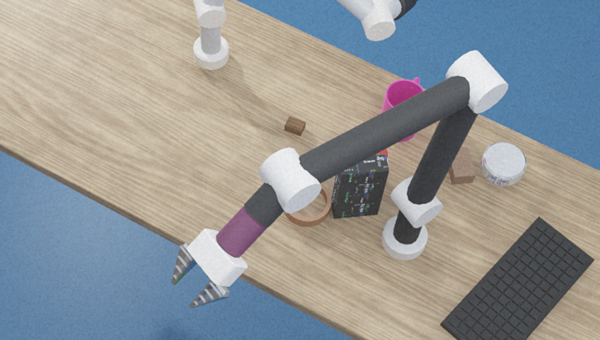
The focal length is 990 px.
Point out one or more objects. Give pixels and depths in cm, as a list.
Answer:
- can (503, 163): 190.9 cm
- box (462, 168): 190.5 cm

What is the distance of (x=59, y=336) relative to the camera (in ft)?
8.894

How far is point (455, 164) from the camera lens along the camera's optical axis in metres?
1.908

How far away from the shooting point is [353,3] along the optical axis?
1733mm

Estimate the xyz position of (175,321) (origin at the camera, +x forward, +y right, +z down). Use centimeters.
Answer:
(274.9, -34.9, 42.4)

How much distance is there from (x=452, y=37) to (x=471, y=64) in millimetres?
1918

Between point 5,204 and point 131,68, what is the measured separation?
1.075 m

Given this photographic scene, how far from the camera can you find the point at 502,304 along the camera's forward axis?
1.784m

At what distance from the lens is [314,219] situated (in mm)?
1840

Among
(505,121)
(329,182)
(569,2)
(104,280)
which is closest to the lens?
(329,182)

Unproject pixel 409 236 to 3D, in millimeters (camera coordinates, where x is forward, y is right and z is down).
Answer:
(1781, 198, 120)

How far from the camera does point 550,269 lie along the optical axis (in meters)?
1.822

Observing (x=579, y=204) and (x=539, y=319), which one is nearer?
(x=539, y=319)

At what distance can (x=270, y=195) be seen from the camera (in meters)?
1.371

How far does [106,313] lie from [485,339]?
133.2 centimetres

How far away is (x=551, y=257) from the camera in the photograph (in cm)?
183.5

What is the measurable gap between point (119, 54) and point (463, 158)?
2.398ft

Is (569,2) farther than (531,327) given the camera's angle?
Yes
